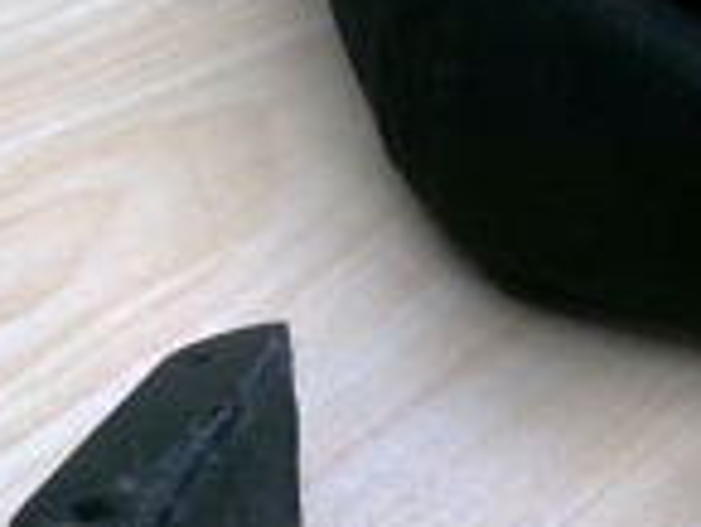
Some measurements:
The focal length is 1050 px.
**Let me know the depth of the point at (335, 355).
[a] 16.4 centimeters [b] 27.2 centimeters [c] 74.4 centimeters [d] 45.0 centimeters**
[a] 16.4 centimeters

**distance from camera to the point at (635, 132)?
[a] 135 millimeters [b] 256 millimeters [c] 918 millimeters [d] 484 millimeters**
[a] 135 millimeters

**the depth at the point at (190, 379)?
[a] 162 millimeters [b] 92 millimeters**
[b] 92 millimeters

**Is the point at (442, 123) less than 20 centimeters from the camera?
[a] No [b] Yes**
[b] Yes

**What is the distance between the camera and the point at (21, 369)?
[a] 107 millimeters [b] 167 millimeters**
[b] 167 millimeters

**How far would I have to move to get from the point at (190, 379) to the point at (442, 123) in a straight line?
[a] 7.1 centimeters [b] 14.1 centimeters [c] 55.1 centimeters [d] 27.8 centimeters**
[a] 7.1 centimeters

